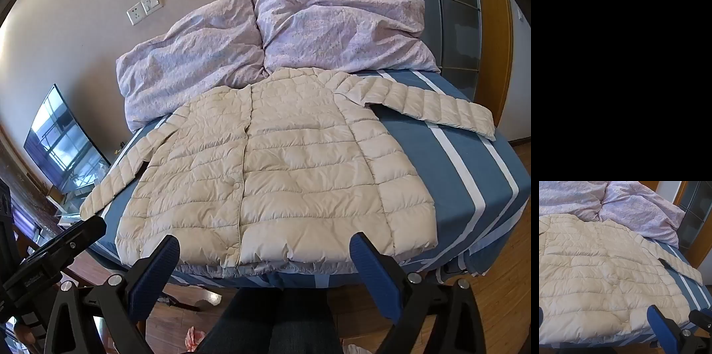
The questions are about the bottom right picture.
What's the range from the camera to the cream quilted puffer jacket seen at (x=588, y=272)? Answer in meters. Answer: 0.336
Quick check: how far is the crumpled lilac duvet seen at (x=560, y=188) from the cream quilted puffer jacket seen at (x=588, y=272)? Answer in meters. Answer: 0.471
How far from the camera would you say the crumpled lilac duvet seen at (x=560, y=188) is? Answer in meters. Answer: 0.469
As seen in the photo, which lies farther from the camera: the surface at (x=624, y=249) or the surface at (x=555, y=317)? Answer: surface at (x=624, y=249)
